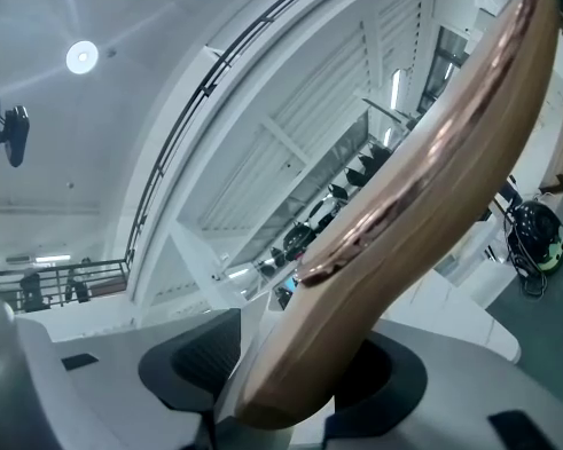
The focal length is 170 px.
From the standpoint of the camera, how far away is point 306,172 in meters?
1.235

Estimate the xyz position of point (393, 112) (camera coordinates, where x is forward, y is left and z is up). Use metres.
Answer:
(0.921, -0.754, 0.759)

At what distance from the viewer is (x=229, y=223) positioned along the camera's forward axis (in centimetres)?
319.4

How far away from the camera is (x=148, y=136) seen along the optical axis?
2.723 metres

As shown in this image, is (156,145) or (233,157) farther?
(156,145)

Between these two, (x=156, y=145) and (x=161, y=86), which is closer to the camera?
(x=161, y=86)

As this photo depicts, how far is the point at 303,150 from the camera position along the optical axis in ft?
9.371

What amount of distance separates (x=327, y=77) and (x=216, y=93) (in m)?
1.528

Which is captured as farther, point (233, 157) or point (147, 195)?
point (147, 195)

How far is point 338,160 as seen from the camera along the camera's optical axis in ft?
5.018

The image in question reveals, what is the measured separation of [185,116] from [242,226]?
7.414 feet

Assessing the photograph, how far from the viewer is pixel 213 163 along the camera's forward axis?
1.630 meters

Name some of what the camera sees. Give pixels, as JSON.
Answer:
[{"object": "handle", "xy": [424, 172]}]

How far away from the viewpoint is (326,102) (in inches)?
89.67

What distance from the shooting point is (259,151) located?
228.8cm

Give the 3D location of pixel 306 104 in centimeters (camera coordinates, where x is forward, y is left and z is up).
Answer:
(209.8, -34.2, 166.5)

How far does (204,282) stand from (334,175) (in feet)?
5.512

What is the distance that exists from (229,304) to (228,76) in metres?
2.139
